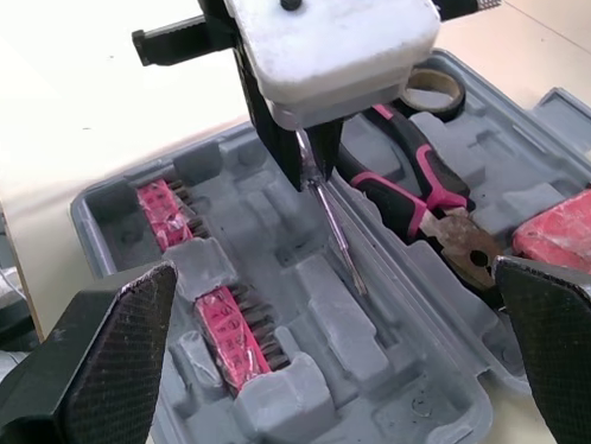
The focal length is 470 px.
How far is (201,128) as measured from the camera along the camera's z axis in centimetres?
30.2

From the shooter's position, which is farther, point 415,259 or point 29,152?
point 29,152

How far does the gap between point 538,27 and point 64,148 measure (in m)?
0.351

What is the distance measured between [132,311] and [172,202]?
0.173 meters

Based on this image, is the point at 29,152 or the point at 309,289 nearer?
the point at 309,289

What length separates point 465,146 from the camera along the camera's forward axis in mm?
263

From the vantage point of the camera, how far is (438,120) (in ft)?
0.905

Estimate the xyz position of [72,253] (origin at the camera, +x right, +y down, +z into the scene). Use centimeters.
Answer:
(-12.0, 1.7, 25.0)

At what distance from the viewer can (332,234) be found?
0.756 feet

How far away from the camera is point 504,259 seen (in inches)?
3.88

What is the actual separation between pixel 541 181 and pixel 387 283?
111 millimetres

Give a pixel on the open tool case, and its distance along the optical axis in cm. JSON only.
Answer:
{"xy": [391, 426], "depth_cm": 18.1}

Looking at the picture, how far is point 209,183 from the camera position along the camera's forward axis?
263mm

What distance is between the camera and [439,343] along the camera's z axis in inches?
7.51

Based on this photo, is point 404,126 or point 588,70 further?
point 588,70

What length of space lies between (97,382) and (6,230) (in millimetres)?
243

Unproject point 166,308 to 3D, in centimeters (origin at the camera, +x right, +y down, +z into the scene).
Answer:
(-2.7, 1.8, 9.7)

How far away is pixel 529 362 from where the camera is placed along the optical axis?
8.8 centimetres
